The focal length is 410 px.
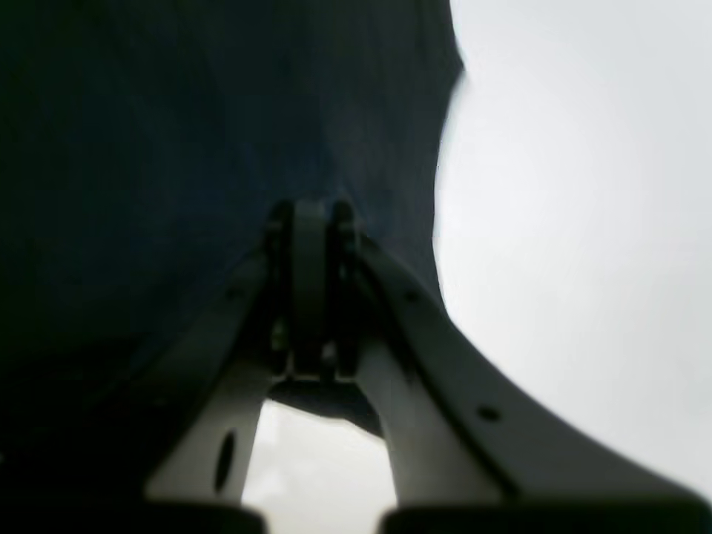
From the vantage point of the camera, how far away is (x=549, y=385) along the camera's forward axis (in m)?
0.27

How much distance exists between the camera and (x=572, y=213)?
246 mm

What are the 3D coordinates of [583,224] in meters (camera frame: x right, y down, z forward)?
(0.131, -0.025, 0.248)

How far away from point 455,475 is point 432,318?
2.8 cm

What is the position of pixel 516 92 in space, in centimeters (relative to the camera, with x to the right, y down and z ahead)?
(8.6, -9.5, 22.9)

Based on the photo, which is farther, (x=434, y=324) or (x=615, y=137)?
(x=615, y=137)

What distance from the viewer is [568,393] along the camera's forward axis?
270 mm

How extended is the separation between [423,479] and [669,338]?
0.27 meters

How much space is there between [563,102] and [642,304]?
13.2 centimetres

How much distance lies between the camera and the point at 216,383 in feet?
0.20

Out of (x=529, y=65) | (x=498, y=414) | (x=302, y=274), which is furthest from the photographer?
(x=529, y=65)

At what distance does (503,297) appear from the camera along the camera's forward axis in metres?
0.25

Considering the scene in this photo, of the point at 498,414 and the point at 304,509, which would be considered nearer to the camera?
the point at 498,414

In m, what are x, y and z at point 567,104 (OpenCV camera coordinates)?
(0.115, -0.089, 0.233)

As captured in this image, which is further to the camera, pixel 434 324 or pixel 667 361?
pixel 667 361

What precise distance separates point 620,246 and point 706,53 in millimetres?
113

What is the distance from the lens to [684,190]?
25.0 centimetres

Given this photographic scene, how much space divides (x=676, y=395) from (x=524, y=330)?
0.11m

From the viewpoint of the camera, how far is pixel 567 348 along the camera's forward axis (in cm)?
26.4

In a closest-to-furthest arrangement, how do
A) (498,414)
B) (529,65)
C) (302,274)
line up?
(498,414)
(302,274)
(529,65)

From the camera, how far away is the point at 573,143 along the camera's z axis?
23.7cm

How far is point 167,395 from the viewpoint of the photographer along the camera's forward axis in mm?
57

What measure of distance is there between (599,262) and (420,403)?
0.23m
